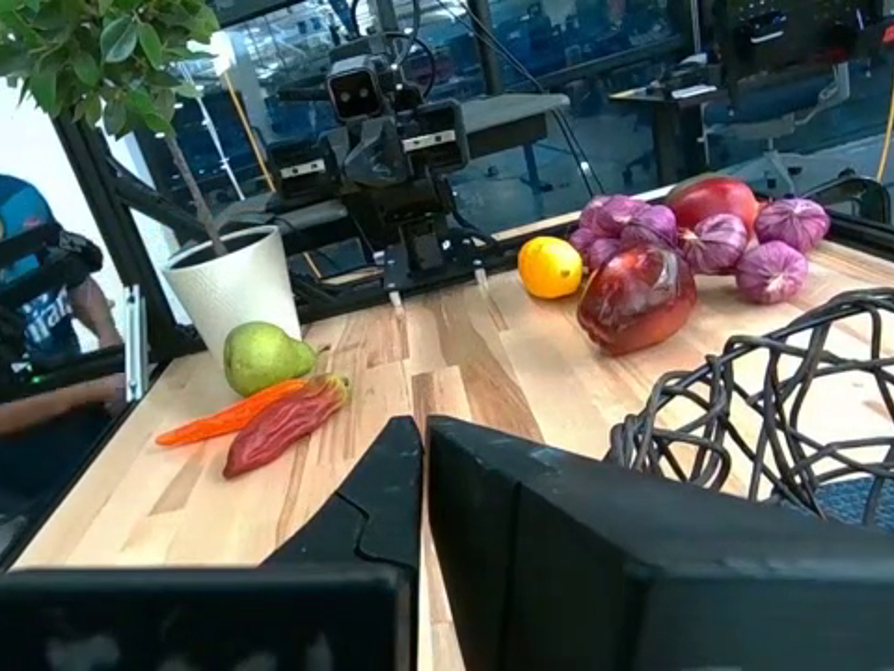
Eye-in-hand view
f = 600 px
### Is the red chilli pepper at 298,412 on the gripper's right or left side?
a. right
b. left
b

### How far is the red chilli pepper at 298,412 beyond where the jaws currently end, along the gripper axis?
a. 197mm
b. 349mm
b

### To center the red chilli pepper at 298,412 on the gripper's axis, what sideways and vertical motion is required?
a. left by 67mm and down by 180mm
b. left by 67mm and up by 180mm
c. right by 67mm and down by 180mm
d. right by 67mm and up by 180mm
a

